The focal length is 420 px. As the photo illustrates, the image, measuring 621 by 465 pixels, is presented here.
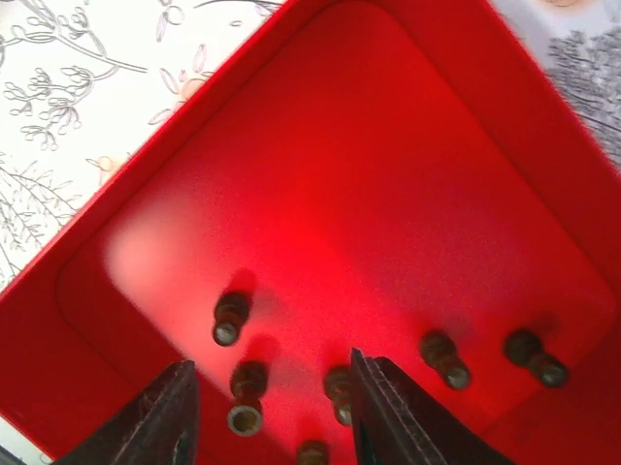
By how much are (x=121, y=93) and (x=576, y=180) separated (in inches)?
6.44

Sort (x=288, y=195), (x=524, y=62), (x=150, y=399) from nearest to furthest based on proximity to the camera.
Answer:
(x=150, y=399), (x=524, y=62), (x=288, y=195)

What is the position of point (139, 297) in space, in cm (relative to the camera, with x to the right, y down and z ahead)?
(-7.4, 2.8, 17.3)

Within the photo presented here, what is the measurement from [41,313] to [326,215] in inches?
4.81

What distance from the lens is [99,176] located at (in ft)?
0.539

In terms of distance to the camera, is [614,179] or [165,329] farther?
[165,329]

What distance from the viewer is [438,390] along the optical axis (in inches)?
7.57

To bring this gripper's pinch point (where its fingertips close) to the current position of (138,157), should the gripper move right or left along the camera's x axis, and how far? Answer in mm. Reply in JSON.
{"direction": "left", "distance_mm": 39}

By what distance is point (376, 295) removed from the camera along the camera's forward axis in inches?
7.11

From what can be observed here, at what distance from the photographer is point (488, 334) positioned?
18.8 centimetres

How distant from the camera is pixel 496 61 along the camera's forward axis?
0.403ft

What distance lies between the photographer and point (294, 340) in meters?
0.183

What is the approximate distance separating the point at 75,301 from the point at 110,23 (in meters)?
0.115

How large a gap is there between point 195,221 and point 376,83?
89 millimetres

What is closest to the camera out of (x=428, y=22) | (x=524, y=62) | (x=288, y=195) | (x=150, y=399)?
(x=150, y=399)

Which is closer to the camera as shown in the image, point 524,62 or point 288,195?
point 524,62

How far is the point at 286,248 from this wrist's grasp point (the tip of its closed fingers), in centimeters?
8.3

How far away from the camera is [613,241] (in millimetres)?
148

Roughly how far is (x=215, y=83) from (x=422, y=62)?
8.8 centimetres

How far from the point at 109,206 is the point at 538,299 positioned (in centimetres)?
17.7

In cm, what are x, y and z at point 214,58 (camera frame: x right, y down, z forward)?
(-3.7, -6.7, 15.8)

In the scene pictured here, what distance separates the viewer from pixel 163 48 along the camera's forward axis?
15.6cm

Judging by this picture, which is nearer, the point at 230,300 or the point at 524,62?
the point at 524,62

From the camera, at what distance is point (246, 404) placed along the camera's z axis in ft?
0.512

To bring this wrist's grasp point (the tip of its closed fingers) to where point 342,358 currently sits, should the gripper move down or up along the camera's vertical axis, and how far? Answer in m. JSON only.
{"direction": "down", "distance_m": 0.021}

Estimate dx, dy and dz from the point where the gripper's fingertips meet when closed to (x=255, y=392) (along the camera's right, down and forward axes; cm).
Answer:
(-1.6, 3.1, 7.5)

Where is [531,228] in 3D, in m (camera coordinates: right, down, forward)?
(0.090, -0.002, 0.178)
